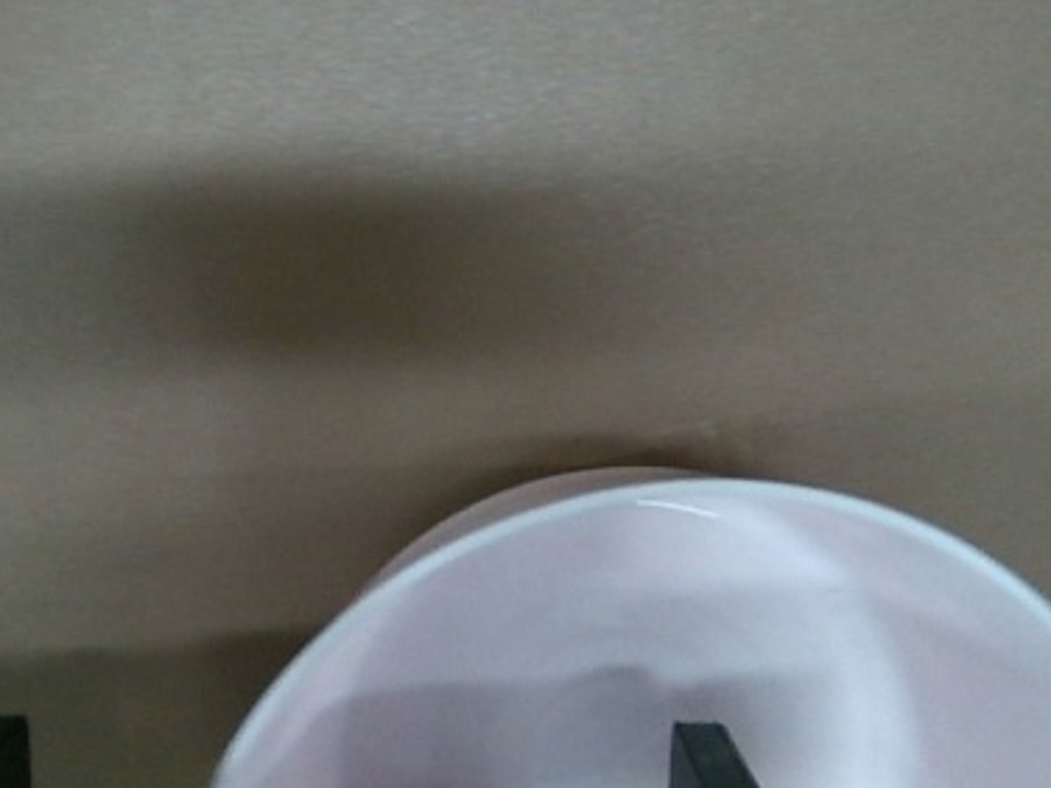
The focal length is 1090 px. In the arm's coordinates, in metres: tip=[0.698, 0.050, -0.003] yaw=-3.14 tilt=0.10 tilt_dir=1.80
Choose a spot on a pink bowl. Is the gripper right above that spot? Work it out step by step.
Pink bowl: at (918, 658)
Where the gripper would land: (356, 708)
Offset right in the image ≈ 0.087 m
Offset up in the image ≈ 0.009 m
Image right, in the arm's axes = (cos(yaw), sin(yaw)) = (cos(-3.14), sin(-3.14)) = (-1.000, -0.002)
Image up, in the arm's axes = (-sin(yaw), cos(yaw)) = (0.002, -1.000)
Move = offset right × image right + offset up × image up = 0.087 × (-1.000, -0.002) + 0.009 × (0.002, -1.000) = (-0.087, -0.009) m
New position = tip + move = (0.698, 0.050) + (-0.087, -0.009) = (0.611, 0.041) m
Distance to move = √((-0.087)² + (-0.009)²) = 0.087 m
Lined up (within 0.02 m)? 0.087 ≥ 0.02, so no
